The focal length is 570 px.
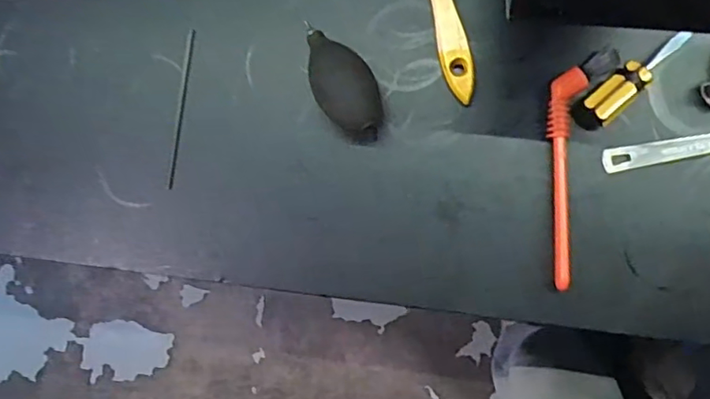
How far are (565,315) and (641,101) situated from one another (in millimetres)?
152

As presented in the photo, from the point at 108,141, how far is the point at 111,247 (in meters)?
0.082

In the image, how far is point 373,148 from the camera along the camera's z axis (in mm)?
408

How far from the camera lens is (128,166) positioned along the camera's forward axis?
42.5 centimetres

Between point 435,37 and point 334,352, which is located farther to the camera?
point 334,352

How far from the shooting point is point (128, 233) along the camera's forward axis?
43.7cm

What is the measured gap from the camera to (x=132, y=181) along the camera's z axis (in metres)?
0.427

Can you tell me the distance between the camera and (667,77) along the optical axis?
0.377m

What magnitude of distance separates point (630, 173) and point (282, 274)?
0.825 ft

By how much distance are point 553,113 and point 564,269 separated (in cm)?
10.3

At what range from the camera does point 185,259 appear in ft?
1.420

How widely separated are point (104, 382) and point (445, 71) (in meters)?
1.415

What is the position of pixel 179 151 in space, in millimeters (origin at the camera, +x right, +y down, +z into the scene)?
(-132, -37, 427)

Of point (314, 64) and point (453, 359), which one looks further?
point (453, 359)

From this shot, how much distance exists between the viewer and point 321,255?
16.14 inches

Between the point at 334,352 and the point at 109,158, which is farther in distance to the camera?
the point at 334,352

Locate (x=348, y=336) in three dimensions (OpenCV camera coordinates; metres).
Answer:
(-0.016, 0.327, 1.359)

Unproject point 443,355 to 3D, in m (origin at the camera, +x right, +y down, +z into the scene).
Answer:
(0.205, 0.359, 1.310)

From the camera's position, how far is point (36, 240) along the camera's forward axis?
43.8cm

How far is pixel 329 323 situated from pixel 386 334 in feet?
0.456

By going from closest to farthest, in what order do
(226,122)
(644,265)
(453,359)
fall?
(644,265) < (226,122) < (453,359)

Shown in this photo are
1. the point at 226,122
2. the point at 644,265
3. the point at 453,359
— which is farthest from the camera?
the point at 453,359

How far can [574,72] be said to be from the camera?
1.229ft
